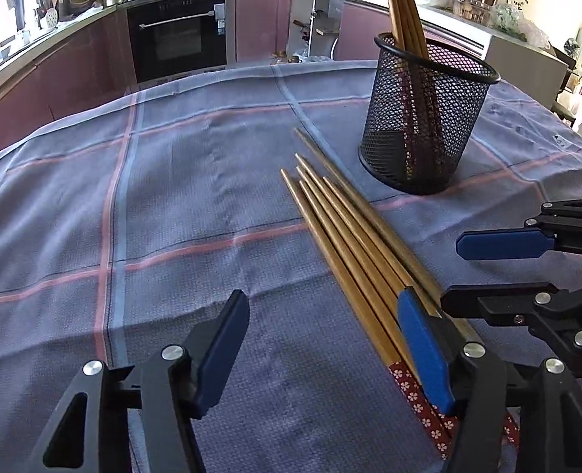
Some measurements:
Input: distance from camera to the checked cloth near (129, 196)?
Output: Approximately 18.6 cm
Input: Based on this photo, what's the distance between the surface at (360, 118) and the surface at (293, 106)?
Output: Approximately 6.7 cm
